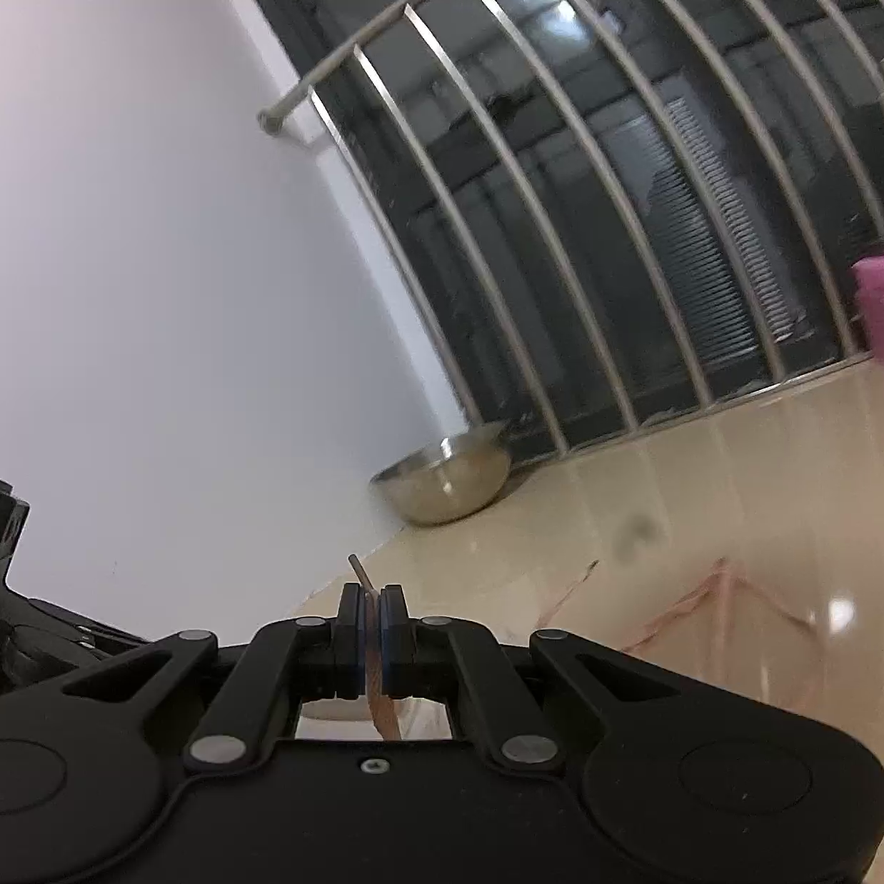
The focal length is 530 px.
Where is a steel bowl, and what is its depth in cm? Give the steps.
Pixel: (452, 478)
Edges: (390, 503), (510, 456)
Span in the image = √((510 − 390)² + (503 − 456)²) = 129 px
Real span ≈ 18.3 cm
Distance = focal length × real span / span in the image = 530 × 18.3 / 129 = 75.2 cm
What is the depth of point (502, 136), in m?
0.714
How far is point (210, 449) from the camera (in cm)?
62.4
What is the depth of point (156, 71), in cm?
66.5
